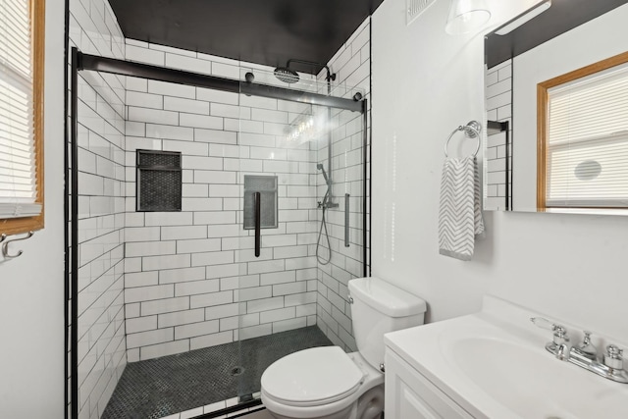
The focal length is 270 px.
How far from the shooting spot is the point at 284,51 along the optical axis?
7.62ft

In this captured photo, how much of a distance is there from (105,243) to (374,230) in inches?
69.0

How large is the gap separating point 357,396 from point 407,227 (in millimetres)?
889

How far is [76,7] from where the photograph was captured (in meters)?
1.37

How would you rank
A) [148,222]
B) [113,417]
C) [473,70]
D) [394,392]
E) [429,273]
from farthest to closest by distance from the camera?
[148,222], [113,417], [429,273], [473,70], [394,392]

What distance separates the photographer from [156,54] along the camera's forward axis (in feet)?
7.32

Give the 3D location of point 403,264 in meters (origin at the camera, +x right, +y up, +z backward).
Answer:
(0.52, -0.32, -1.58)

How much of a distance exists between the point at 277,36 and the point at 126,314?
2.48m

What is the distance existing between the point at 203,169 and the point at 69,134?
40.9 inches

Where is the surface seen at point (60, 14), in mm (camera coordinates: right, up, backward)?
(-1157, 891, -1241)

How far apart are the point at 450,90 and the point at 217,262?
2127 millimetres

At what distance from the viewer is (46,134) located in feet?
3.70

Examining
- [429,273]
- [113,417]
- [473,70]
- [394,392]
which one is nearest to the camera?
[394,392]

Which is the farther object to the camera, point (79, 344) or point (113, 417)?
point (113, 417)

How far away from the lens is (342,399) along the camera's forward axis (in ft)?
4.02

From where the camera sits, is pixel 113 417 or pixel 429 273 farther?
pixel 113 417

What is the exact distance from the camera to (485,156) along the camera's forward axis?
111 centimetres

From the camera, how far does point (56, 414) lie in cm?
120

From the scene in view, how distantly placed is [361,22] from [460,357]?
2119 millimetres

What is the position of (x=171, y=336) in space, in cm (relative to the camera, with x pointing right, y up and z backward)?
(-119, -106, -228)

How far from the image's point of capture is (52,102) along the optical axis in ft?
3.86

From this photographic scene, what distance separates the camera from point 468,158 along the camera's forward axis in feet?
3.68

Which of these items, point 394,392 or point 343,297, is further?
point 343,297
